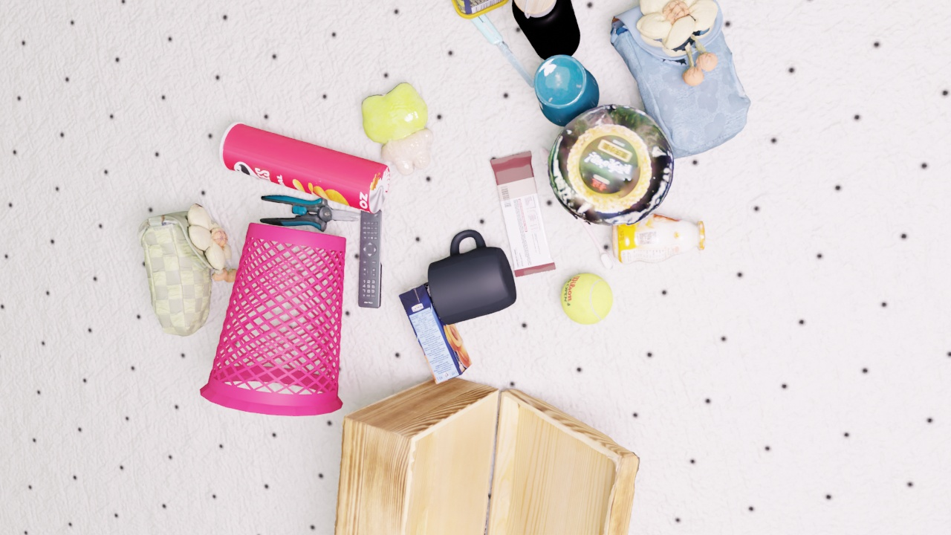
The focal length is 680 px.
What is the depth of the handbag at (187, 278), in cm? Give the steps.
Edge pixels: (167, 213), (194, 333)
True size ≈ 17.3 cm
Size in pixels = sqrt((194 - 167)^2 + (333 - 213)^2) = 123 px
Distance = focal length * true size / size in pixels = 680 * 17.3 / 123 = 95.6 cm
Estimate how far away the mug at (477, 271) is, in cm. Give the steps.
Edge pixels: (457, 233), (483, 316)
True size ≈ 11.3 cm
Size in pixels = sqrt((483 - 457)^2 + (316 - 233)^2) = 87 px
Distance = focal length * true size / size in pixels = 680 * 11.3 / 87 = 88.3 cm
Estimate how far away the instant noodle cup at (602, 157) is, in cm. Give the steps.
Edge pixels: (547, 164), (673, 164)
True size ≈ 15.0 cm
Size in pixels = 673 - 547 = 126 px
Distance = focal length * true size / size in pixels = 680 * 15.0 / 126 = 81.0 cm
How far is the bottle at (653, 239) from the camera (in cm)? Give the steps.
Edge pixels: (612, 249), (704, 225)
True size ≈ 11.6 cm
Size in pixels = sqrt((704 - 612)^2 + (249 - 225)^2) = 95 px
Distance = focal length * true size / size in pixels = 680 * 11.6 / 95 = 83.0 cm
